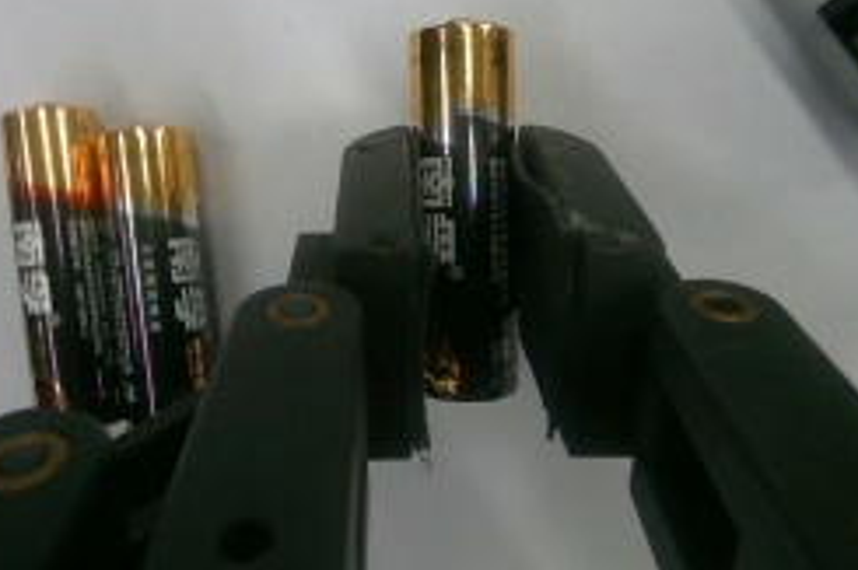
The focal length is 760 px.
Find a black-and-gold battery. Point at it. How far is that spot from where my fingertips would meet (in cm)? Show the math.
Where the fingertips would meet: pixel (468, 253), depth ≈ 11.2 cm
Black-and-gold battery: pixel (50, 131), depth ≈ 11.2 cm
Ahead = object depth − fingertip depth = 11.2 − 11.2 = 0.0 cm
Right of the fingertips ≈ -6.1 cm
Down from the fingertips ≈ -1.8 cm
Straight-line distance = √(ahead² + right² + down²) = √(0.0² + (-6.1)² + (-1.8)²) = 6.4 cm
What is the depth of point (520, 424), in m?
0.119
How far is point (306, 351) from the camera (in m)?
0.067
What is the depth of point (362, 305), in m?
0.076
